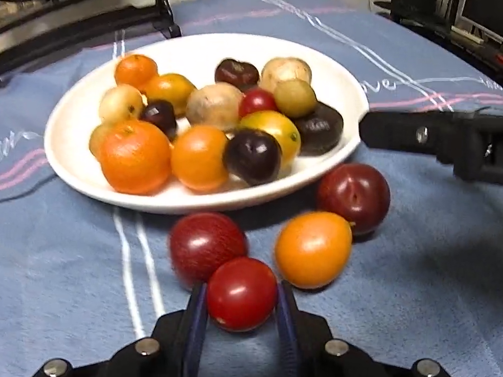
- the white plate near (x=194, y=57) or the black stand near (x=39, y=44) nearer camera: the white plate
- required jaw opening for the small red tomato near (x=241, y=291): 26 mm
